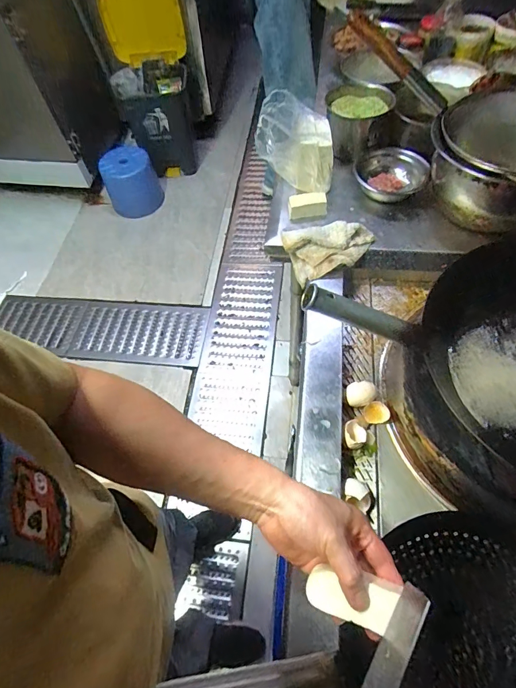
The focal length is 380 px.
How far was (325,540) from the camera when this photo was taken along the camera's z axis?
0.327 meters

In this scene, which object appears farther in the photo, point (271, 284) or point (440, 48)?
point (271, 284)

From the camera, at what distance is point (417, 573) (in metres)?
0.498

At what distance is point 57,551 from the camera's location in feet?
0.802

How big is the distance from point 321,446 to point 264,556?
31.86 inches

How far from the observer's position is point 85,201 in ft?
6.629

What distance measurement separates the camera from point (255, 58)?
2178mm

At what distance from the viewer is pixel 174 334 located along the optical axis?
1.613 m

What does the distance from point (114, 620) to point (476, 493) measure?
48.1cm

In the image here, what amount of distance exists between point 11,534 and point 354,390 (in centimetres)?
53.1

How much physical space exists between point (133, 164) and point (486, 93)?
1466 millimetres

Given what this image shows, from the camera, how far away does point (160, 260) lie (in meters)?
1.727

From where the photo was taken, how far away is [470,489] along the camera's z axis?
541mm

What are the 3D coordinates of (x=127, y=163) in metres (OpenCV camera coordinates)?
(-0.608, -0.840, 1.788)

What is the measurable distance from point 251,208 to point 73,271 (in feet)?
3.029

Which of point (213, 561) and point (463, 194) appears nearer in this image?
point (463, 194)

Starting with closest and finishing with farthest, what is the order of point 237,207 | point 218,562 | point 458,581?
point 458,581 < point 218,562 < point 237,207

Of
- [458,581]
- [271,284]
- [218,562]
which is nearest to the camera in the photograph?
[458,581]

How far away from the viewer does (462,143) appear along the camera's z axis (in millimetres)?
748

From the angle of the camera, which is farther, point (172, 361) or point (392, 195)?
point (172, 361)

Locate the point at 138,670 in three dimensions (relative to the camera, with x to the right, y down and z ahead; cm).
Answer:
(-9.4, 25.7, 30.3)

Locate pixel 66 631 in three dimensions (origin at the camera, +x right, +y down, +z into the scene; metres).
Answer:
(-0.123, 0.184, 0.246)

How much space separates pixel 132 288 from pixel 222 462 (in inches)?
61.66
